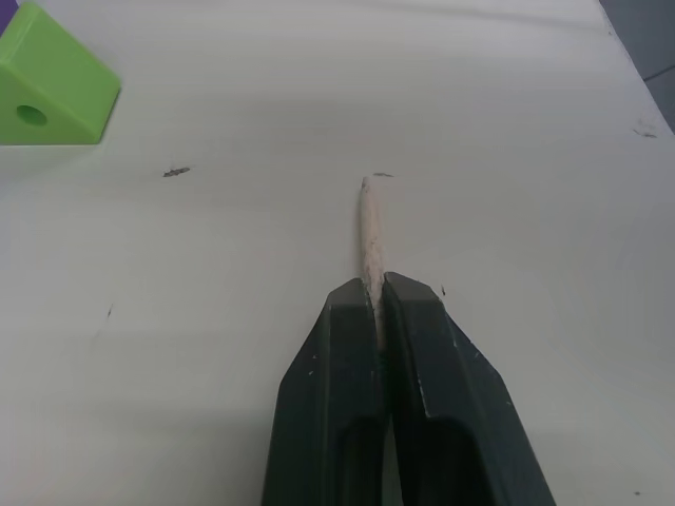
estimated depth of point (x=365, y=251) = 103 mm
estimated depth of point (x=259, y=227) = 108 mm
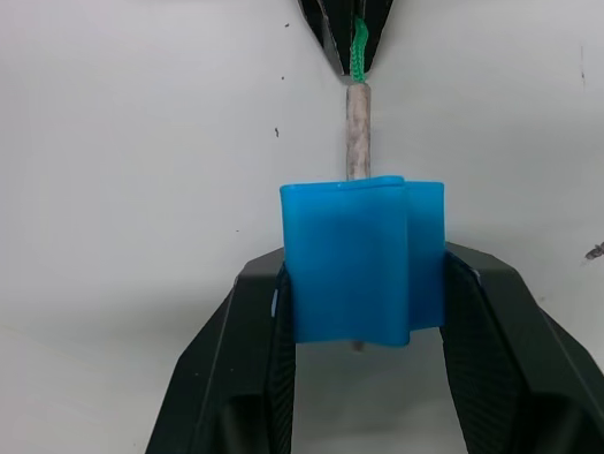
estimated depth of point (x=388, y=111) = 116 mm
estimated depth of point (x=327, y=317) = 82 mm
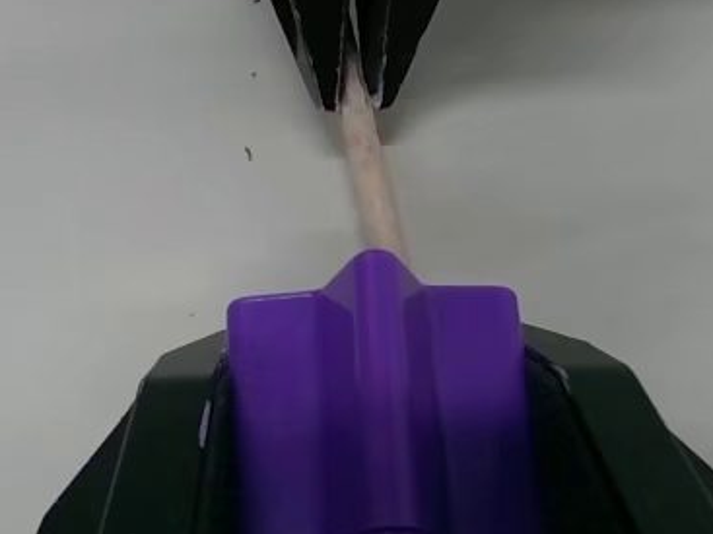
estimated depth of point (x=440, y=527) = 74 mm
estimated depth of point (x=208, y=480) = 65 mm
